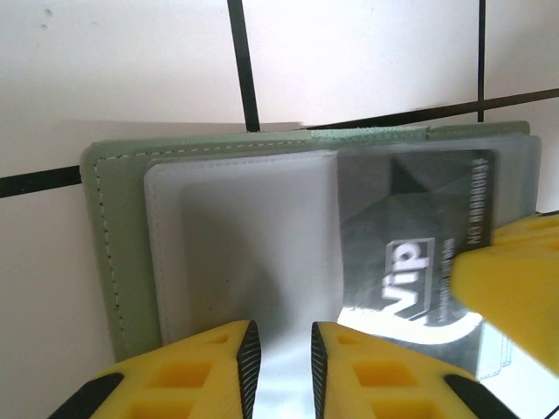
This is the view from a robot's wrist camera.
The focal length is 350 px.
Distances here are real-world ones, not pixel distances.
Please compute the straight-line distance between the point at (218, 346) and the point at (334, 271). approx. 41 millimeters
Work out how far the point at (218, 346) is from the camera's viewpoint. approx. 75 millimeters
camera distance: the point at (67, 340) less than the point at (397, 27)? (Y/N) Y
Estimate the camera's range to the point at (348, 234). approx. 101 millimeters
Give me the direct distance from the point at (141, 295) to the point at (348, 234). approx. 58 millimeters
Depth reading at the point at (217, 32)? approx. 84 millimeters
